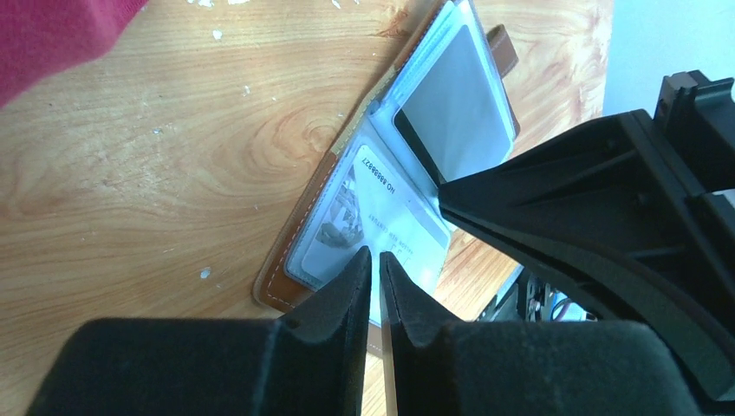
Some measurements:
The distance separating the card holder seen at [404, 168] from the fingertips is 4.1 centimetres.
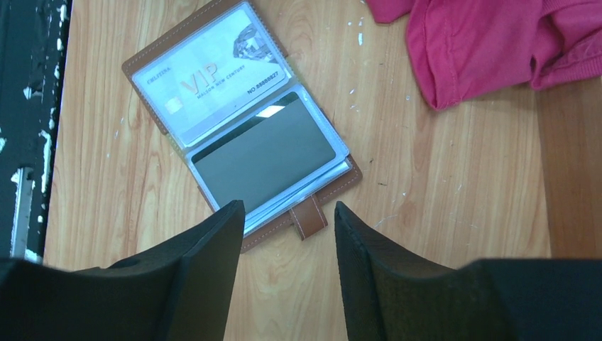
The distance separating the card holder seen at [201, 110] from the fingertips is 10.3 centimetres.
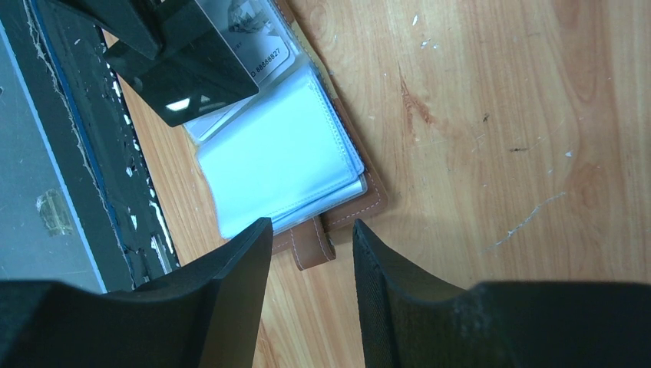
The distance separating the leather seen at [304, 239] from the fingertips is 2.6 centimetres.
